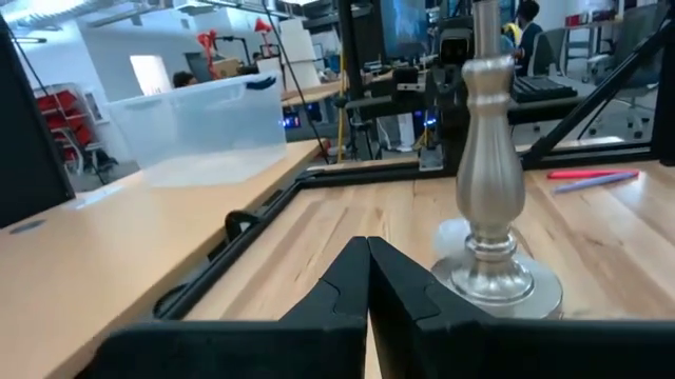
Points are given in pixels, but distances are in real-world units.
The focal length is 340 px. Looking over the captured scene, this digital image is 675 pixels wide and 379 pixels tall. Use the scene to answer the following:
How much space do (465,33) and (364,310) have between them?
56.2 cm

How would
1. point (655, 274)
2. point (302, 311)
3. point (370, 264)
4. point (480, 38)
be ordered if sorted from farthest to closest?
point (655, 274) → point (480, 38) → point (370, 264) → point (302, 311)

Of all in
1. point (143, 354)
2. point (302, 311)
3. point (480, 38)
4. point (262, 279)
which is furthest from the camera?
point (262, 279)

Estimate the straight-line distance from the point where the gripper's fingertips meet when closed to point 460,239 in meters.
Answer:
0.30

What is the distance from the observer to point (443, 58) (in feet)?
1.78

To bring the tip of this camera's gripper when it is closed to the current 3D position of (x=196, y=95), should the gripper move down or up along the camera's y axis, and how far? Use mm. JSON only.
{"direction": "up", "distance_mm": 260}

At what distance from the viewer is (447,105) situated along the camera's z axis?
1.804ft

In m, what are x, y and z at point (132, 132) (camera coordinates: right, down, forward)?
(-0.563, -0.167, 0.918)

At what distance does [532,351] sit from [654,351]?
13 millimetres

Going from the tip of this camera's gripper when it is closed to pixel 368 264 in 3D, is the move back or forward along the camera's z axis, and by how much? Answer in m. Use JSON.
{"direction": "back", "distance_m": 0.028}

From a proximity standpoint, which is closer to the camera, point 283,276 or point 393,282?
point 393,282

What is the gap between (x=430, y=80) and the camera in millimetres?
542

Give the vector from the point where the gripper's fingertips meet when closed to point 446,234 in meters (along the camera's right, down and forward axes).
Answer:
(0.114, 0.029, 0.290)

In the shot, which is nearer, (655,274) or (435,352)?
(435,352)

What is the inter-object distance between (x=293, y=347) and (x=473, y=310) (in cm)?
4.0

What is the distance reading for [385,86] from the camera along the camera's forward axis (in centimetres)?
69.9

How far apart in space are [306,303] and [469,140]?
0.822ft

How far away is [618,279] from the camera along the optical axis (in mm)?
355

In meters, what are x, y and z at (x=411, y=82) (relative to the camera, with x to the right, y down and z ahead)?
(0.122, -0.190, 0.583)

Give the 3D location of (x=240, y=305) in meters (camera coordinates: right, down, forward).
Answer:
(-0.124, 0.140, 0.424)

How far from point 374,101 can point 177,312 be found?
1.728 ft

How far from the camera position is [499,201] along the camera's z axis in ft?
0.88

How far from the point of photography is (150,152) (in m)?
0.94

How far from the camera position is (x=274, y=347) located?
3.5 centimetres

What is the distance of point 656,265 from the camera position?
0.37 m

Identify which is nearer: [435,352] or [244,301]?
[435,352]

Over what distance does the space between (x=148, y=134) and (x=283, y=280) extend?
691 millimetres
